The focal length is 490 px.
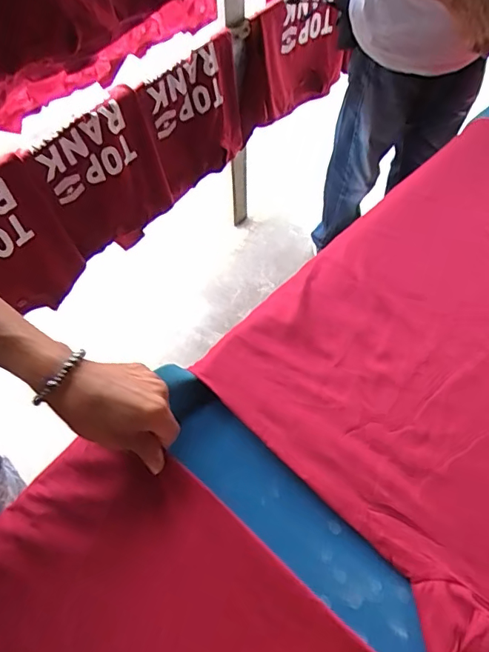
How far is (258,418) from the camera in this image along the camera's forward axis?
1.558 feet

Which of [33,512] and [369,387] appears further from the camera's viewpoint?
[369,387]

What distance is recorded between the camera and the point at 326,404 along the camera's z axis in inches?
19.53

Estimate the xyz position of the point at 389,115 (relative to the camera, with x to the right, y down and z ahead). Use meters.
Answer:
(0.325, -0.471, 1.103)

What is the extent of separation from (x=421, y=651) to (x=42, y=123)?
191.3 centimetres

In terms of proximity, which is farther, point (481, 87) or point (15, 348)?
point (481, 87)

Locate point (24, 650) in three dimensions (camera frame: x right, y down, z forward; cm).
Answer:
(-17.2, 25.4, 38.5)

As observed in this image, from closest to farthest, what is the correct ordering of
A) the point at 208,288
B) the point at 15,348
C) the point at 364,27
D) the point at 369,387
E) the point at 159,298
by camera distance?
the point at 15,348
the point at 369,387
the point at 364,27
the point at 159,298
the point at 208,288

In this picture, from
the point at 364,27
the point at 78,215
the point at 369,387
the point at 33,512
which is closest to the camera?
the point at 33,512

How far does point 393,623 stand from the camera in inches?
15.79

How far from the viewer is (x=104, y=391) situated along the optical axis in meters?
0.397

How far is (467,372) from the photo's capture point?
1.726 ft

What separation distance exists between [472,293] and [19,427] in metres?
1.031

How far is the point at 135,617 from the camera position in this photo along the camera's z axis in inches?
15.67

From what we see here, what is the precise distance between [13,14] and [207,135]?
0.623m

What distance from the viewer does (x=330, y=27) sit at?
4.691 ft

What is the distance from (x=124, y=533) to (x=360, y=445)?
0.231 metres

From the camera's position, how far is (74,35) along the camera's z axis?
85.2cm

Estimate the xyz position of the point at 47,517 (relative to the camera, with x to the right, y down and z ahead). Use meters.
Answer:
(-0.175, 0.170, 0.435)

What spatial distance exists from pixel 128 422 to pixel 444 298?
0.387m

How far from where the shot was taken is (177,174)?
1337mm

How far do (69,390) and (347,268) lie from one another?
1.174ft

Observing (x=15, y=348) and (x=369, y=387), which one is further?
(x=369, y=387)
